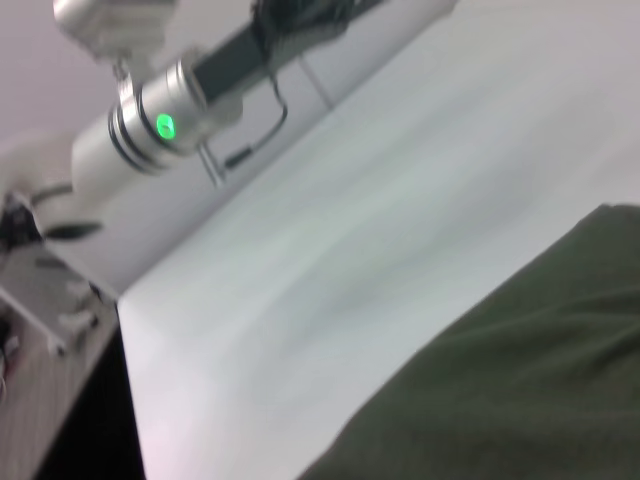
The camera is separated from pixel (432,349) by 32.0 cm.
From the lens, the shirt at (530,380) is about 27.7 cm away.
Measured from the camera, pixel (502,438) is 26.8 cm away.
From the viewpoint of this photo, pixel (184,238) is 84.8 cm away.
